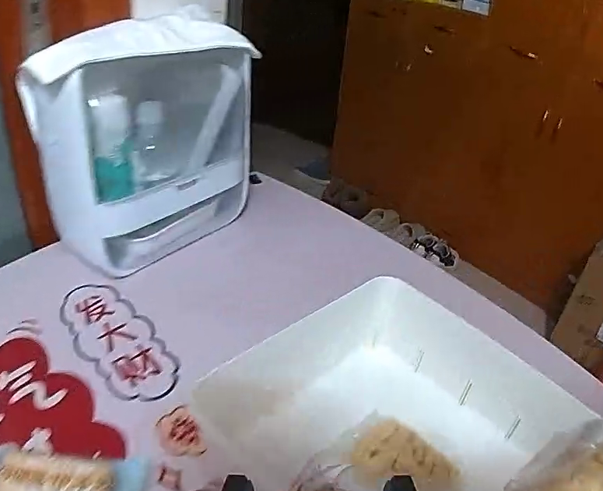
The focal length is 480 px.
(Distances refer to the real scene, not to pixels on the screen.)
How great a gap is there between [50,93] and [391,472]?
0.515 m

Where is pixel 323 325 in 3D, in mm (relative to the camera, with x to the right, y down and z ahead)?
(20, 73, 436)

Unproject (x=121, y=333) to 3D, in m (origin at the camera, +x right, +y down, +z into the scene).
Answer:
(-0.204, 0.093, 0.511)

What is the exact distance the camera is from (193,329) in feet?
1.724

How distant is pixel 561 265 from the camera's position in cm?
175.3

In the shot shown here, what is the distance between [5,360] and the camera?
1.519 ft

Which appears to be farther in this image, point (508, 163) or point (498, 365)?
point (508, 163)

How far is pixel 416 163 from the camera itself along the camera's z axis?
84.20 inches

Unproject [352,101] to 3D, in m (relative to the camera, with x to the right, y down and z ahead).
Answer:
(0.240, -0.719, 2.292)

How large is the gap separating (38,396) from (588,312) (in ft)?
5.530

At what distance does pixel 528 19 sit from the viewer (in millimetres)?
1535

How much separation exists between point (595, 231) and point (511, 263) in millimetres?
424

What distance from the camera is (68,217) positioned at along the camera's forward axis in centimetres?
56.7

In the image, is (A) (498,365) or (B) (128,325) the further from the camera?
(B) (128,325)

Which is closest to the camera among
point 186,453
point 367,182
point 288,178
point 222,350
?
point 186,453

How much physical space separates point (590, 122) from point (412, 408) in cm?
154.7

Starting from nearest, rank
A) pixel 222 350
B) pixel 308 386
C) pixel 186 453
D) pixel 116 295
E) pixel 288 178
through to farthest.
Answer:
pixel 186 453
pixel 308 386
pixel 222 350
pixel 116 295
pixel 288 178

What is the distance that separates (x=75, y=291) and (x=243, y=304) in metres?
0.225

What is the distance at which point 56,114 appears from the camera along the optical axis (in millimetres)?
474

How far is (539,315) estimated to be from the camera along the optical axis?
184.3 centimetres

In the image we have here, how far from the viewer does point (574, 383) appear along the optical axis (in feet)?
1.613

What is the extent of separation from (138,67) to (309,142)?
9.089ft

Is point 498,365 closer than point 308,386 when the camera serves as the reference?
Yes
